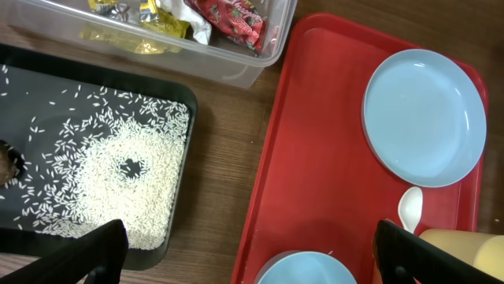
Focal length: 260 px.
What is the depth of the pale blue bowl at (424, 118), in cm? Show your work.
Actual size ≈ 18.1 cm
Edge pixels: (376, 70), (473, 167)
Size in the image = √((473 - 376)² + (167 - 70)²) = 137 px
Depth = focal length · actual size / size in the image = 260 · 18.1 / 137 = 34.4 cm
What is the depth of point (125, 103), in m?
0.289
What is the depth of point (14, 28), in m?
0.281
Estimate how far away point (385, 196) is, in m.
0.330
